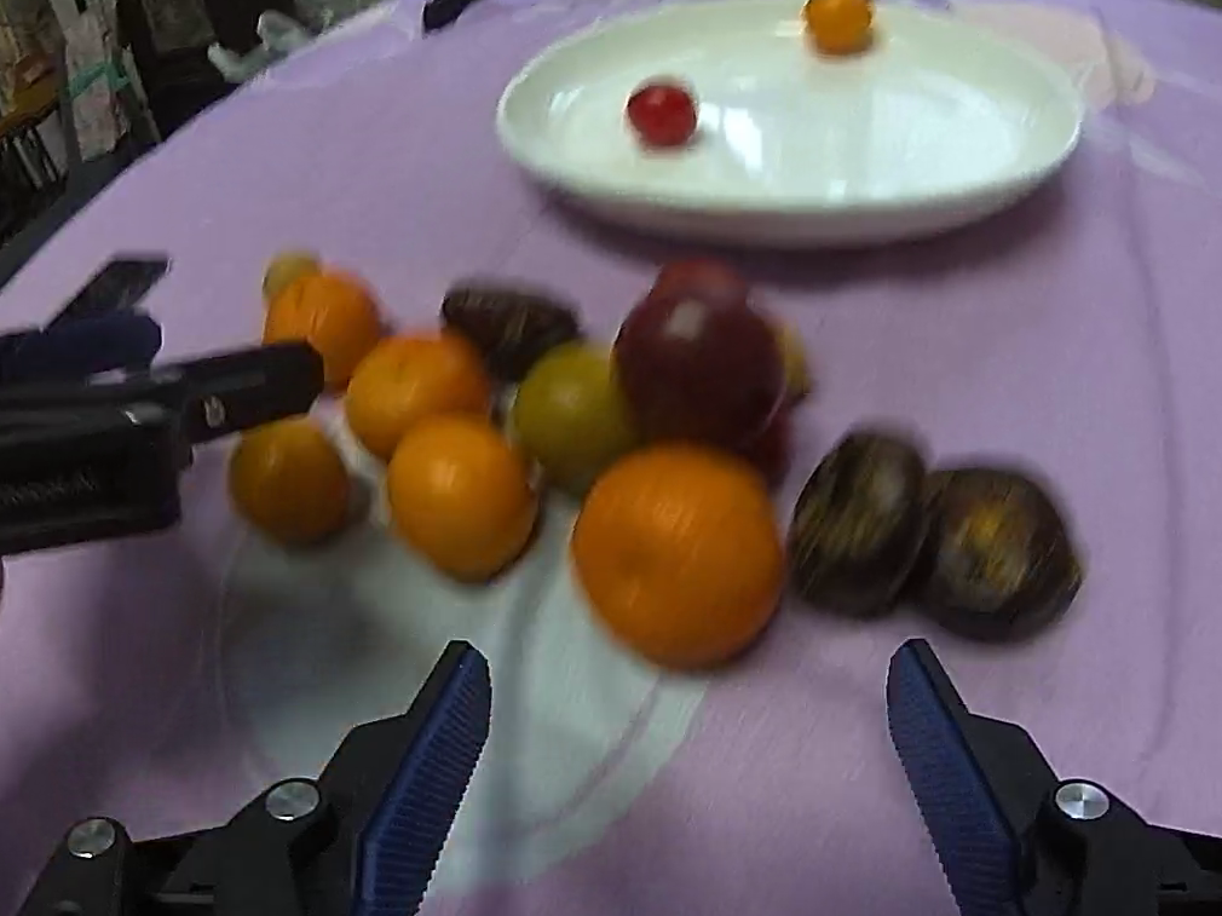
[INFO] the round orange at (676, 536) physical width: 4.1 cm
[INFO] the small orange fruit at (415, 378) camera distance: 19.2 cm
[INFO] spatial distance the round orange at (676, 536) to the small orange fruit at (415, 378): 9.5 cm
